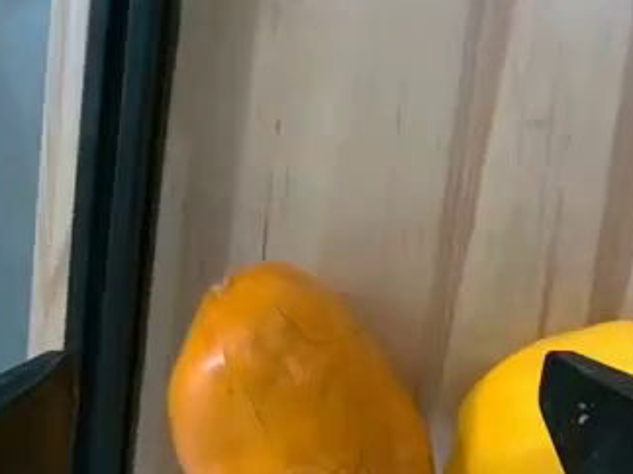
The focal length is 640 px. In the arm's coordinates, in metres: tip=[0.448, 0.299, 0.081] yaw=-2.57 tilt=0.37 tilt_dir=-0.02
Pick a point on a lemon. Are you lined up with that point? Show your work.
Lemon: at (504, 473)
Going straight down, the gripper lands at: (356, 332)
Error right in the picture: about 0.034 m
Error up in the picture: about -0.032 m
Picture right, in the arm's axes = (cos(yaw), sin(yaw)) = (cos(-2.57), sin(-2.57)) = (-0.841, -0.541)
Picture up, in the arm's axes = (-sin(yaw), cos(yaw)) = (0.541, -0.841)
Move = error right * picture right + error up * picture up = 0.034 * (-0.841, -0.541) + (-0.032) * (0.541, -0.841) = (-0.046, 0.009) m
Target = tip + move = (0.448, 0.299) + (-0.046, 0.009) = (0.402, 0.308) m
Distance to move = sqrt((-0.046)^2 + 0.009^2) = 0.047 m
Lined up (within 0.02 m)? 0.047 >= 0.02, so no
